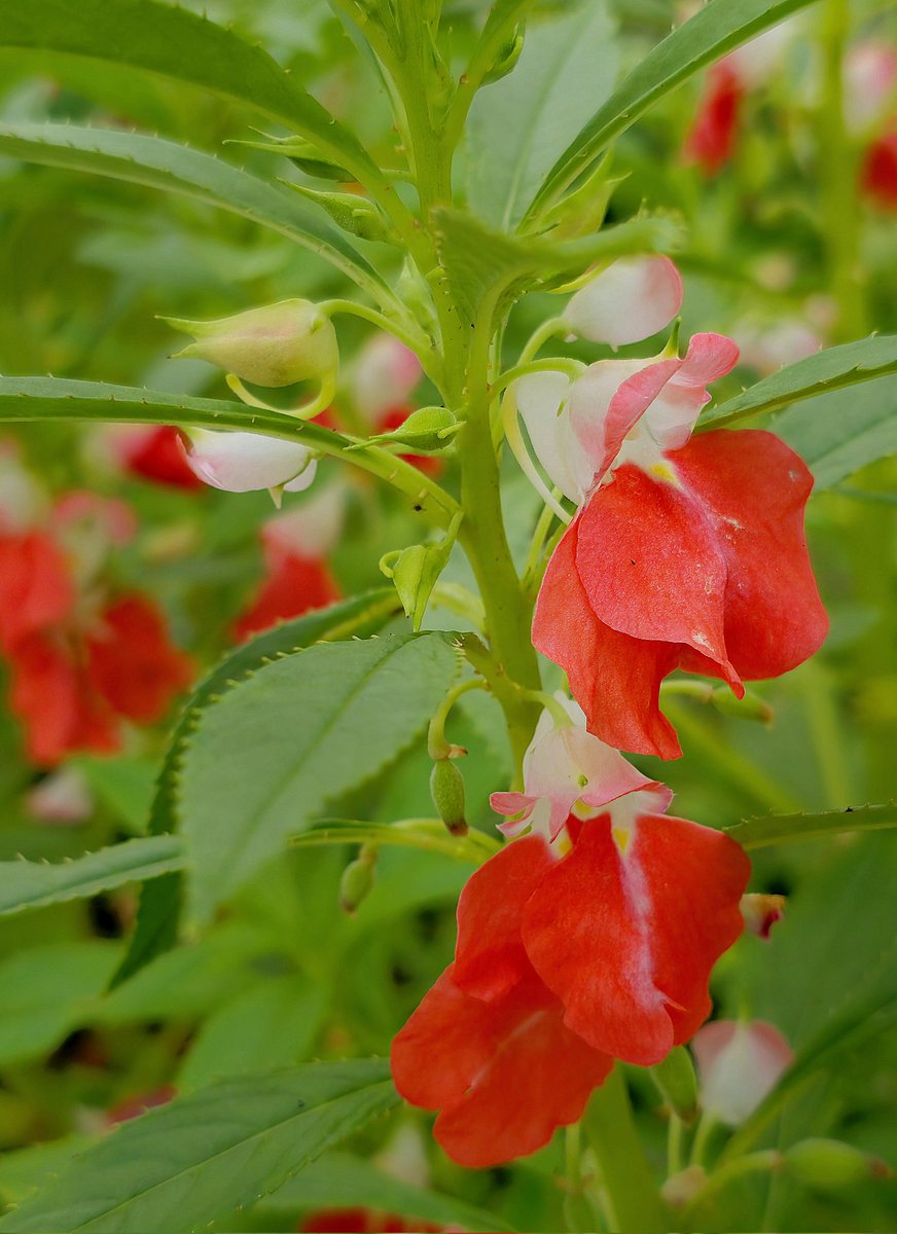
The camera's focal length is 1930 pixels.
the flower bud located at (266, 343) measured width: 0.3 inches
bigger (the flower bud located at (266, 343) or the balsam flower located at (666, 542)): the balsam flower
